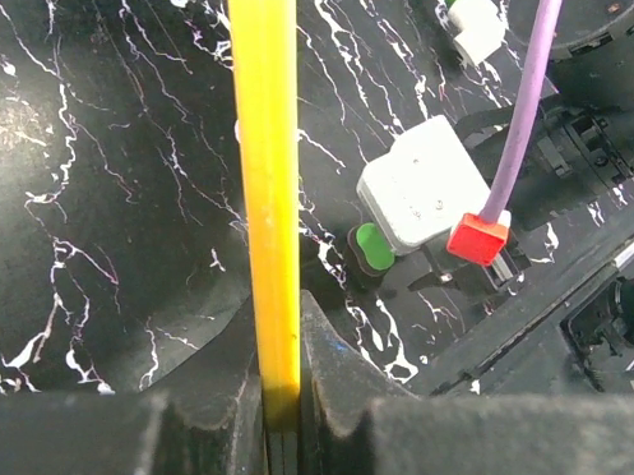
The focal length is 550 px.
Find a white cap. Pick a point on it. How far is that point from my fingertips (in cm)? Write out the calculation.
Where the fingertips would meet: pixel (281, 297), depth ≈ 14.9 cm
White cap: pixel (473, 12), depth ≈ 51.4 cm
Forward = object depth − fingertip depth = 51.4 − 14.9 = 36.5 cm
Right of the fingertips ≈ 17.5 cm
Down from the fingertips ≈ -22.3 cm
Total distance = √(forward² + right² + down²) = √(36.5² + 17.5² + (-22.3)²) = 46.2 cm
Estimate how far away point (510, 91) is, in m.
0.570
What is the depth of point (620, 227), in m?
0.597
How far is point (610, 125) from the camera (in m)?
0.257
